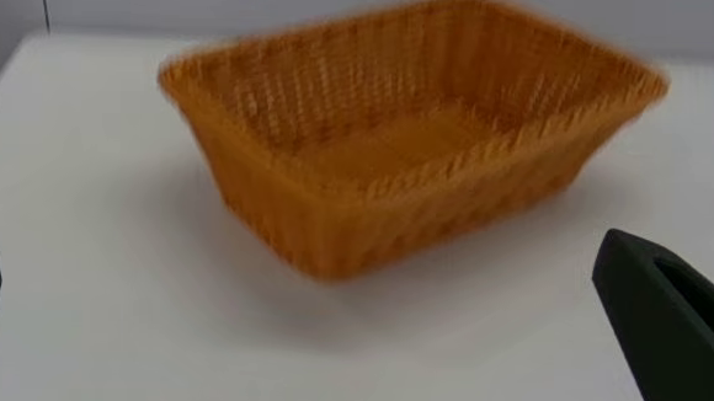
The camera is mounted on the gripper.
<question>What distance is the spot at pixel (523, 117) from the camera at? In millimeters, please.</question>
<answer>622</answer>
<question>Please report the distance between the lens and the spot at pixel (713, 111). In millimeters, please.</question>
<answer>711</answer>
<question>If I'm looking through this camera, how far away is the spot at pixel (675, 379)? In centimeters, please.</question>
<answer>10.5</answer>
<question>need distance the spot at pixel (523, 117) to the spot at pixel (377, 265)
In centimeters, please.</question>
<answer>20.8</answer>
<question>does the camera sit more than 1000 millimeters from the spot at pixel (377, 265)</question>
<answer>no</answer>
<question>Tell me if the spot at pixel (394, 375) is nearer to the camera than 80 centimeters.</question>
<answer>yes</answer>
